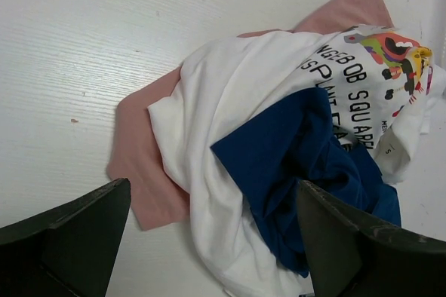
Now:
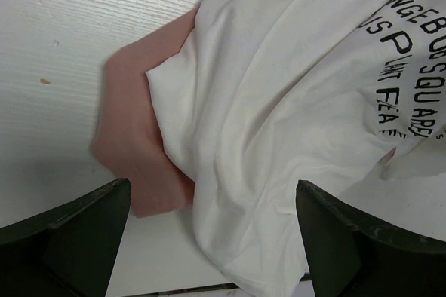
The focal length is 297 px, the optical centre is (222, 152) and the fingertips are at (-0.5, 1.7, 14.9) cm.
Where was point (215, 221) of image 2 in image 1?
[210, 228]
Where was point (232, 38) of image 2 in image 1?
[206, 79]
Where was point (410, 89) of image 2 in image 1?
[346, 112]
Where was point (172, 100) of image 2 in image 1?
[168, 126]
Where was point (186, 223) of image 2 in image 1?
[187, 237]
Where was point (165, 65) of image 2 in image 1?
[161, 101]
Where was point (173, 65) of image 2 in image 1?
[167, 100]
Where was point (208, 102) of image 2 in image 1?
[194, 126]
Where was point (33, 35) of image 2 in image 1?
[68, 89]
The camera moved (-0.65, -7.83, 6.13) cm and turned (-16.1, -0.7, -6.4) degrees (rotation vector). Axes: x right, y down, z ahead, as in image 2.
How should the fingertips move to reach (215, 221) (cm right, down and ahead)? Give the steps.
Match in image 1: (210, 228)
Lens distortion: small
Without the rotation = (210, 228) rotated by (16.1, 0.7, 6.4) degrees = (210, 142)
Parallax in y = 142 - 221 = -79 px
Pixels from centre = 142 - 152 = -10 px
Depth = (focal length · move down - pixels from centre · move ahead) / parallax = (297 · (-7.83) - (-10) · 6.13) / (-79) = (-2325.51 - (-61.3)) / (-79) = -2264.21 / (-79) = 28.7 cm
Right of the camera = (x - centre x) · depth / focal length = (215 - 222) · 28.7 / 297 = -0.7 cm
Down from the camera = (y - centre y) · depth / focal length = (221 - 152) · 28.7 / 297 = 6.7 cm
From the fingertips = (right, down, depth) - fingertips = (-0.7, 6.7, 28.7) - (-0.5, 1.7, 14.9) = (-0.2, 5.0, 13.8) cm
If I closed now, would that point be between the fingertips? no
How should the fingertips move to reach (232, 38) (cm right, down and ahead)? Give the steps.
Match in image 1: (206, 79)
Lens distortion: small
Without the rotation = (206, 79) rotated by (16.1, 0.7, 6.4) degrees = (222, -20)
Parallax in y = -20 - 38 = -58 px
Pixels from centre = -20 - 152 = -172 px
Depth = (focal length · move down - pixels from centre · move ahead) / parallax = (297 · (-7.83) - (-172) · 6.13) / (-58) = (-2325.51 - (-1054.36)) / (-58) = -1271.15 / (-58) = 21.9 cm
Right of the camera = (x - centre x) · depth / focal length = (232 - 222) · 21.9 / 297 = 0.7 cm
Down from the camera = (y - centre y) · depth / focal length = (38 - 152) · 21.9 / 297 = -8.4 cm
From the fingertips = (right, down, depth) - fingertips = (0.7, -8.4, 21.9) - (-0.5, 1.7, 14.9) = (1.2, -10.1, 7.0) cm
If I closed now, would that point be between the fingertips? no
